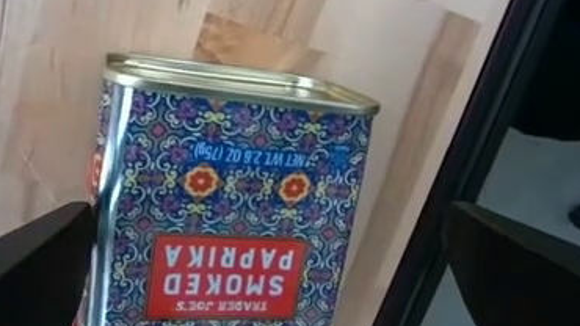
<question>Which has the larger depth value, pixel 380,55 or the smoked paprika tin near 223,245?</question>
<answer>Pixel 380,55</answer>
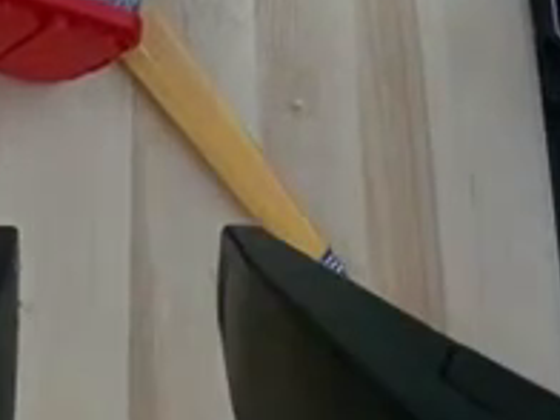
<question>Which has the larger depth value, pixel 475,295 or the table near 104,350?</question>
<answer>Pixel 475,295</answer>
